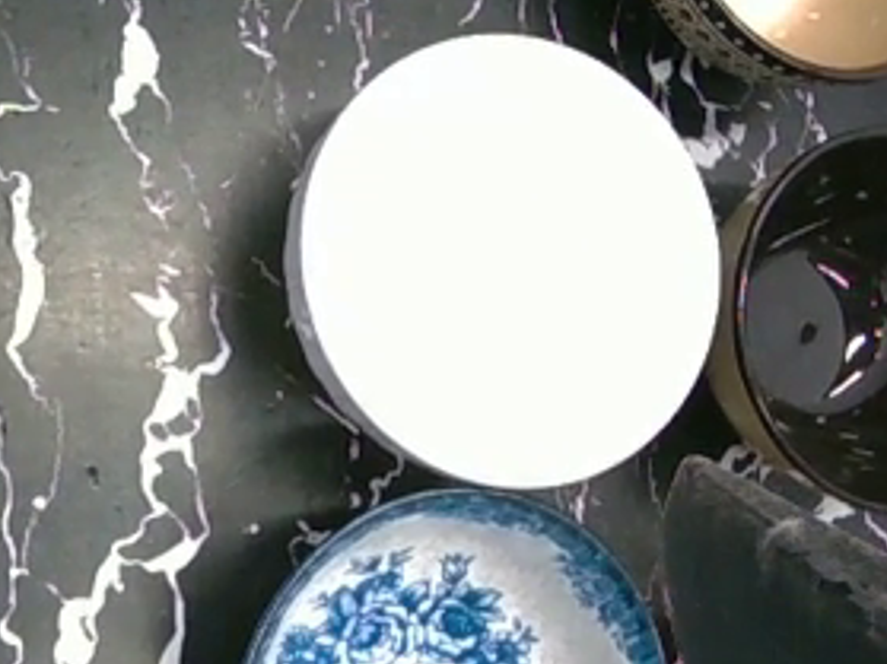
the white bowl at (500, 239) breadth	12 cm
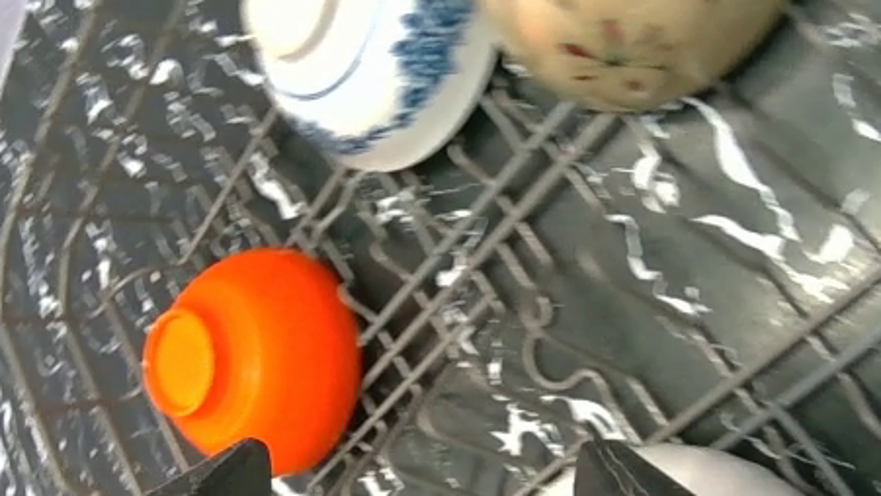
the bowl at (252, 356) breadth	10 cm
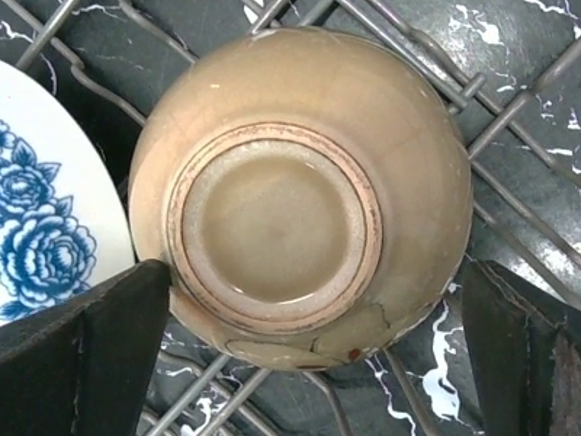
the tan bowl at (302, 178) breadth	9 cm
